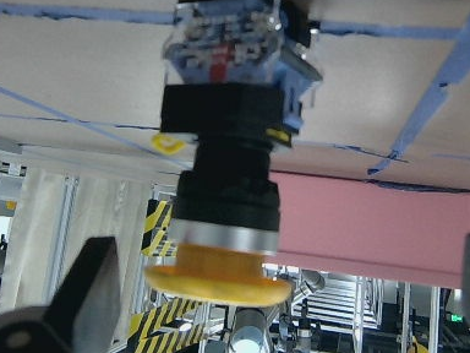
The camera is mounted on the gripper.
In the left-right direction, the button near (227, 162) is displaced from the claw by 0.017 meters to the left.
